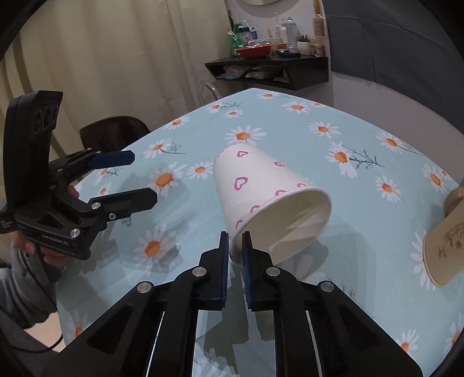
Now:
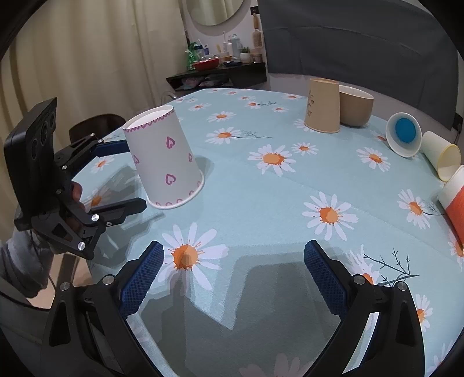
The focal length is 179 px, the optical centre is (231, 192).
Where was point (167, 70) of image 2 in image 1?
[206, 53]
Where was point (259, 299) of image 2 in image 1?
out of view
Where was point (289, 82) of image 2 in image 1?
[357, 88]
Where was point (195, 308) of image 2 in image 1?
out of view
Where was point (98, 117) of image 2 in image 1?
[108, 120]
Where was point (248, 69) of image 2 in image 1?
[308, 65]
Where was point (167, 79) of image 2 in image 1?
[206, 64]
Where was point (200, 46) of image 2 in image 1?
[246, 29]
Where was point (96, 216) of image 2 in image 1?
moved
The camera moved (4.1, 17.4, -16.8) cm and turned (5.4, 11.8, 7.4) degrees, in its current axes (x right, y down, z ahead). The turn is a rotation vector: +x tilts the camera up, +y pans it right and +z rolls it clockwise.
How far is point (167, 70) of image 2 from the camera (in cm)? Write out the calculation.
Match in image 1: (206, 53)
Lens distortion: too large to triangulate
Depth by eye ≈ 104.1 cm
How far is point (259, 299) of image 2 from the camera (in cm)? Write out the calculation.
Match in image 1: out of view, so can't triangulate
Depth by eye ≈ 10.6 cm
